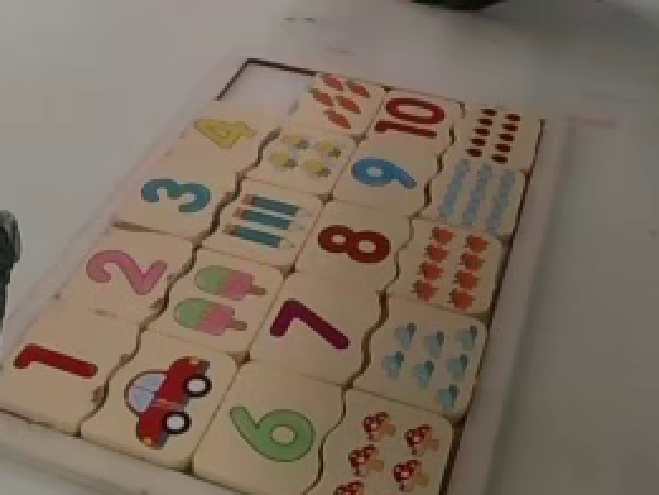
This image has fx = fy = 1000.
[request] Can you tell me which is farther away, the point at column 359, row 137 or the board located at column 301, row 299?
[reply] point at column 359, row 137
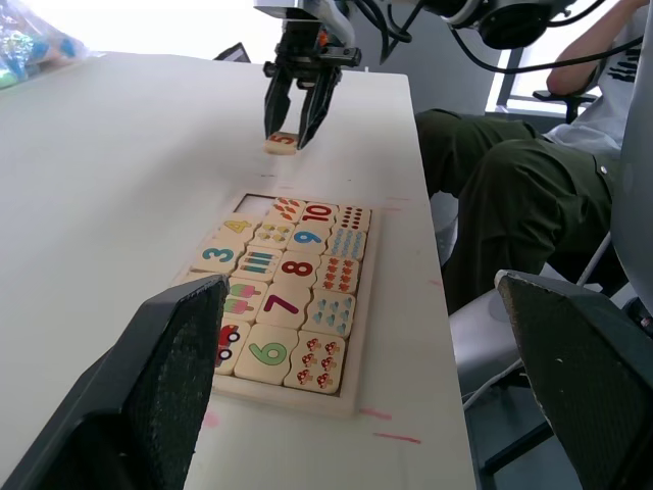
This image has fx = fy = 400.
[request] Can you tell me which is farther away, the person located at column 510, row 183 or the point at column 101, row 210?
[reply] person located at column 510, row 183
